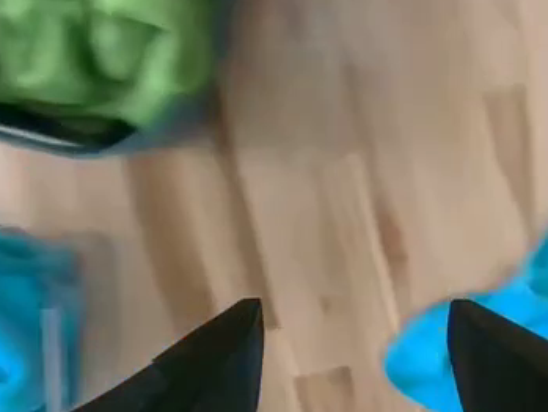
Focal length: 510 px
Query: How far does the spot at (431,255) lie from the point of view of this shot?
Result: 14.4 inches.
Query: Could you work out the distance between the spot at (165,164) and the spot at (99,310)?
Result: 4.9 inches.
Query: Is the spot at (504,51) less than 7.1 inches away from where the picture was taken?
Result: No.
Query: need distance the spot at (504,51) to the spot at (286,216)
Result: 7.7 inches.
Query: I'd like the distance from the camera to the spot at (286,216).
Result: 15.0 inches.
